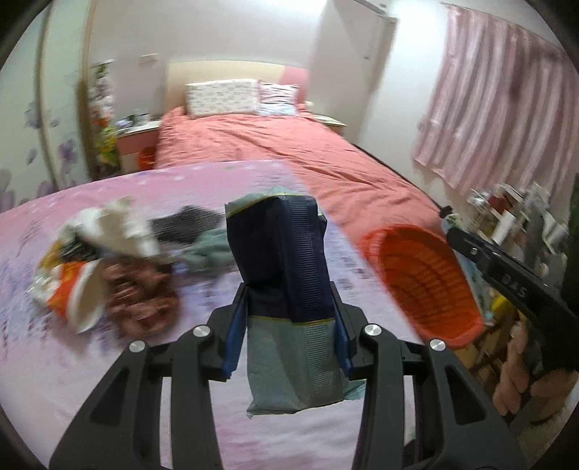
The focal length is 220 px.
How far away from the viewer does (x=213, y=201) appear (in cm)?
35.5

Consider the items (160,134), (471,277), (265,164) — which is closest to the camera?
(471,277)

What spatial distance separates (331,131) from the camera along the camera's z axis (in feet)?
5.812

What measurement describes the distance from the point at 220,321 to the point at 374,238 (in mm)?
340

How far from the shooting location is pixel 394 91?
6.937 feet

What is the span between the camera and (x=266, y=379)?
0.085 m

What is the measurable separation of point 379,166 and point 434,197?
128.7 centimetres

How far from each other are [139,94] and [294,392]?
7.691ft

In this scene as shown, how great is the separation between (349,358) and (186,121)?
1848 mm

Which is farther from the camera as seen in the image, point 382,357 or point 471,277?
point 471,277

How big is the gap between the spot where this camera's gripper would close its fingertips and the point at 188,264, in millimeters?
146

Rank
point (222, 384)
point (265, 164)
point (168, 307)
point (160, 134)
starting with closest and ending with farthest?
point (222, 384) → point (168, 307) → point (265, 164) → point (160, 134)

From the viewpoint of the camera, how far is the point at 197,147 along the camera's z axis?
1.124 metres

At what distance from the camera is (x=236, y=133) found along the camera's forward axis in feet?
4.515

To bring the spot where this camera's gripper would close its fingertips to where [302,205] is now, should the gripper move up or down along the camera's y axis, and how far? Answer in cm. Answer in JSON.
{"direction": "up", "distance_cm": 4.8}

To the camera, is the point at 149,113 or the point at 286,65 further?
the point at 286,65

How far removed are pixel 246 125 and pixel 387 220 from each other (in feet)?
4.228

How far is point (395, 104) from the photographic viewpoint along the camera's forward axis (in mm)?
2179

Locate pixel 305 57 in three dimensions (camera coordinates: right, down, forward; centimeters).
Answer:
(19.0, -193.4, 182.2)

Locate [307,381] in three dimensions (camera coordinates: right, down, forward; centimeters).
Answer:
(0.8, 6.2, 8.0)

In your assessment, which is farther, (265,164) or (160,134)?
(160,134)

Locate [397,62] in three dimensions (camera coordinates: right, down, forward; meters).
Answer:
(1.371, -2.191, 1.889)

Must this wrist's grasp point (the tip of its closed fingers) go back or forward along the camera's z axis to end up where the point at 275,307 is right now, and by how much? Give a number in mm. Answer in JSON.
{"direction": "back", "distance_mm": 36}

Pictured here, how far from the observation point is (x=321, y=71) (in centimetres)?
200.3

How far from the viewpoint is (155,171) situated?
40.5 centimetres

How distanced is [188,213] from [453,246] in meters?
0.339

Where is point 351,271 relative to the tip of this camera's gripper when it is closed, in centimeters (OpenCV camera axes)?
(8.5, 1.2, 15.6)
